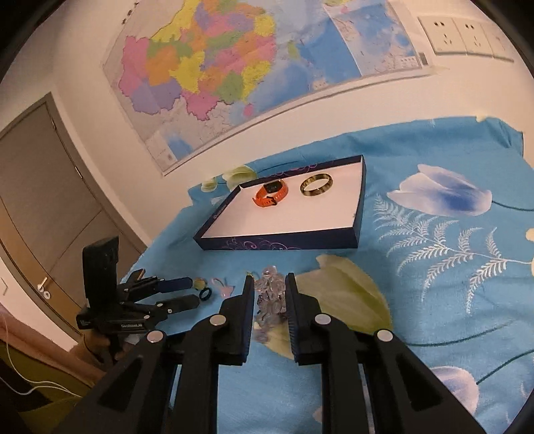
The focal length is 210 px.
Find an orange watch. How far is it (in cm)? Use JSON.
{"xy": [269, 198], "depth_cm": 37.7}
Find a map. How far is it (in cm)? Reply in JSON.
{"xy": [192, 71], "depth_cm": 39.4}
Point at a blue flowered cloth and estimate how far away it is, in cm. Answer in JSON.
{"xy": [416, 223], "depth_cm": 19.1}
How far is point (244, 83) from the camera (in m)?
0.387
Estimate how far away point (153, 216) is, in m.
1.066
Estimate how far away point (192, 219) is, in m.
0.556
